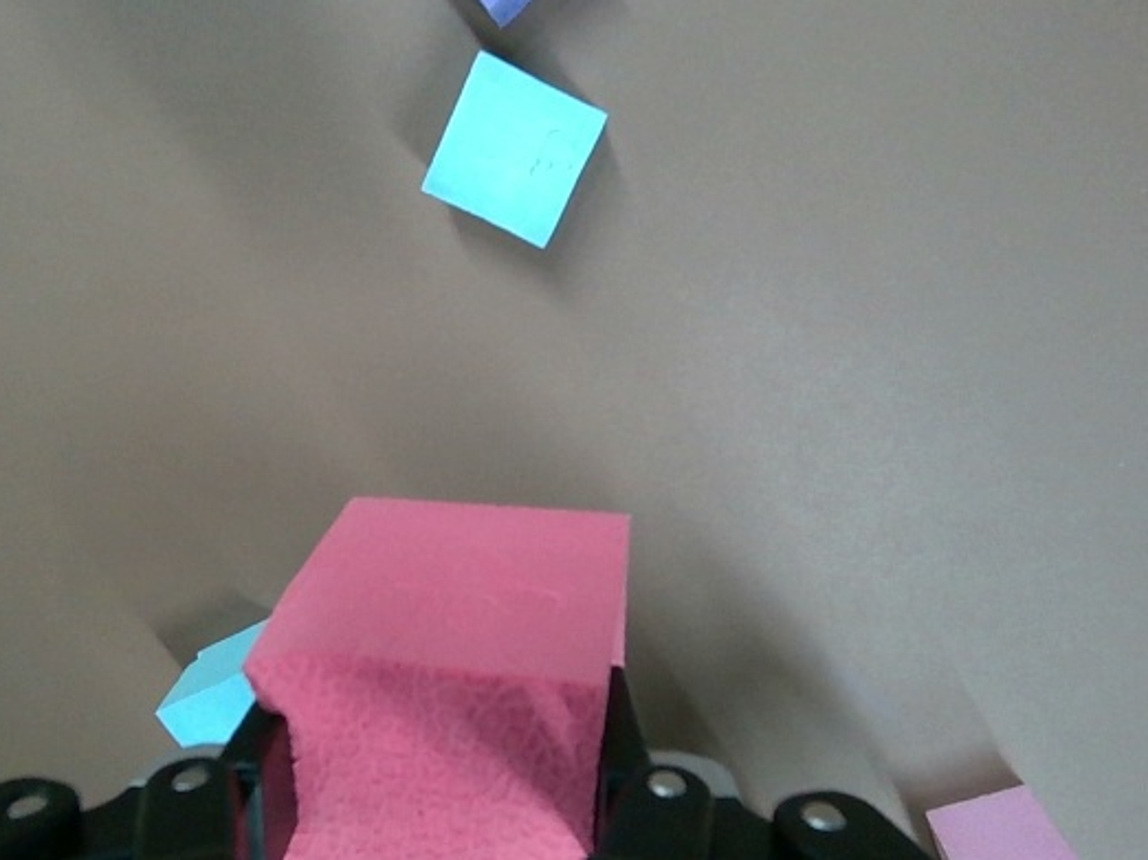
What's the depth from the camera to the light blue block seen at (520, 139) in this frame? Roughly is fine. 35 cm
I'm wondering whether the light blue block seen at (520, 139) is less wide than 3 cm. no
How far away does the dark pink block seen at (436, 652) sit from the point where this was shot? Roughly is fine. 13 cm
